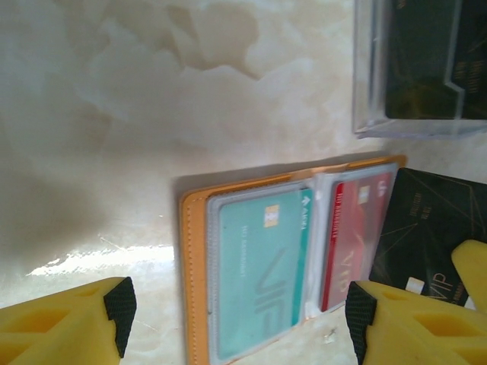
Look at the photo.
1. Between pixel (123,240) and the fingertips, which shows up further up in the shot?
In the shot, pixel (123,240) appears further up.
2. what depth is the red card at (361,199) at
17.7 centimetres.
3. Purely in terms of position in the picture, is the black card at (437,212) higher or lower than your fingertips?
The black card at (437,212) is higher in the picture.
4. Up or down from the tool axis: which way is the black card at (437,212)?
You'd move down.
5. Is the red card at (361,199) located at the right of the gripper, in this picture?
Yep
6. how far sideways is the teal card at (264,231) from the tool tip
1.1 centimetres right, approximately.
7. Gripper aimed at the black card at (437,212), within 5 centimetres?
Nope
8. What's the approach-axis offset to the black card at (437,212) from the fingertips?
About 8.4 centimetres.
